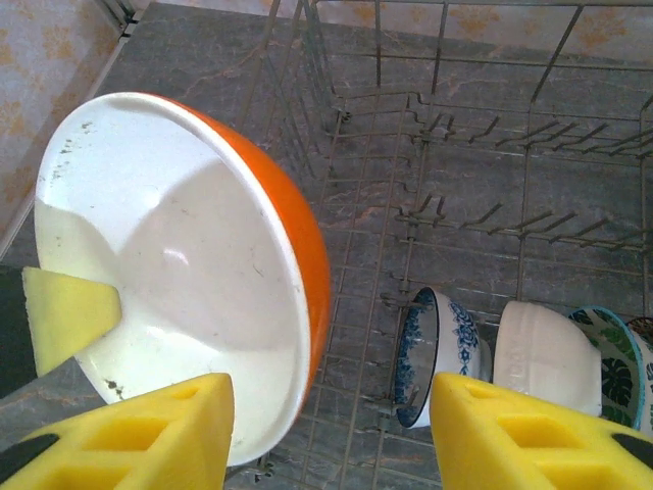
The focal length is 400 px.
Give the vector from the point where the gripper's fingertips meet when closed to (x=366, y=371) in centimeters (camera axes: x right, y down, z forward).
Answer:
(3.7, 9.8, 31.6)

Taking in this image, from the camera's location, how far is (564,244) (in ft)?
1.39

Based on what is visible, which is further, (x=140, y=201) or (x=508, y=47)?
(x=508, y=47)

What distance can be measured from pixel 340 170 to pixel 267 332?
1.201 feet

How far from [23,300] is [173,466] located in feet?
0.33

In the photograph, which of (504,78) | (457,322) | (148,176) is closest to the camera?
(148,176)

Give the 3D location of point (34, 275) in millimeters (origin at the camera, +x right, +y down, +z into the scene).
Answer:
(-97, 11, 129)

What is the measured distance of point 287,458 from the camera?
0.39 m

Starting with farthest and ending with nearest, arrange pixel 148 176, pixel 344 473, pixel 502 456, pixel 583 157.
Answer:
pixel 583 157, pixel 344 473, pixel 148 176, pixel 502 456

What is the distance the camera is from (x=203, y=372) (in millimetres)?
155

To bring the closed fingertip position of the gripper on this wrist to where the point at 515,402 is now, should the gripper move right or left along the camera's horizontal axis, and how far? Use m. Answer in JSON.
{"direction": "right", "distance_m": 0.034}

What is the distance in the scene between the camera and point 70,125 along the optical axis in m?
0.12

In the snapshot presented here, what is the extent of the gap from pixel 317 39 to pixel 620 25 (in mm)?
372

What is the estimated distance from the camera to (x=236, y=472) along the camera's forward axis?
38.3 centimetres

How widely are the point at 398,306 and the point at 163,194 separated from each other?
313mm

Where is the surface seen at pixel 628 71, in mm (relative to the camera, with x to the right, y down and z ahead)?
(361, -206, 480)

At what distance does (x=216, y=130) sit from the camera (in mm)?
99

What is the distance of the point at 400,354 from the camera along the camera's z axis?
1.310ft

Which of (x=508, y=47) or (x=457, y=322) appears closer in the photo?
(x=457, y=322)

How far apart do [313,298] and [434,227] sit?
0.37m

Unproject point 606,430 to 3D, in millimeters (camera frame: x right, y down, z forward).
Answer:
(45, 31, 65)

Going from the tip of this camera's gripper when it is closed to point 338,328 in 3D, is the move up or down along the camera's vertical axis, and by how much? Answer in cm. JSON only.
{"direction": "down", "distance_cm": 5.8}

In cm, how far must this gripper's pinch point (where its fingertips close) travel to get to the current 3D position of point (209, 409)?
2.9

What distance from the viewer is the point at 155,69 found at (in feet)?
1.95

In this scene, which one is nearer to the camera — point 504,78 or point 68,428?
point 68,428

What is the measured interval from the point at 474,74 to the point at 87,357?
524 mm

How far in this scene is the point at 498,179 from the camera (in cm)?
45.8
